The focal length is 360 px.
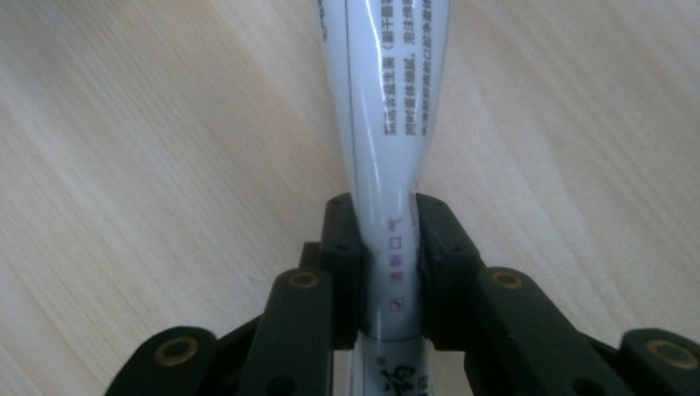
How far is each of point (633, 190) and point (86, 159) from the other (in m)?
0.190

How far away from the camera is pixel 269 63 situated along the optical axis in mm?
121

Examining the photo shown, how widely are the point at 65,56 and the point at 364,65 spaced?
0.115 m

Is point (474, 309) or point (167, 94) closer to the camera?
point (474, 309)

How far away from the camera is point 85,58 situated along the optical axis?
4.83 inches

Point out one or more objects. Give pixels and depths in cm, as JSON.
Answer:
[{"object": "printed tube", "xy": [388, 84], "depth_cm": 7.2}]

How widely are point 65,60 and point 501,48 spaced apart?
149 millimetres

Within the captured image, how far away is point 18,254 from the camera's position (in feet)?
0.424

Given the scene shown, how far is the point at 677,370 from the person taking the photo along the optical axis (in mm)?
51

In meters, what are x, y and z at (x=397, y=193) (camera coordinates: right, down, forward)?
(0.010, -0.001, 0.077)

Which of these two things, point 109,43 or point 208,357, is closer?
point 208,357

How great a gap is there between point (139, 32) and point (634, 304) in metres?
0.196

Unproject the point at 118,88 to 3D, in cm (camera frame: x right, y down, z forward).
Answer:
(-8.0, -3.8, 12.3)

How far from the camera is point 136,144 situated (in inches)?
4.91

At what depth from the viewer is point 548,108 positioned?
120 millimetres

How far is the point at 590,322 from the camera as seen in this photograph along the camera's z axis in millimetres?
126

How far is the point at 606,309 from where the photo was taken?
0.125 meters
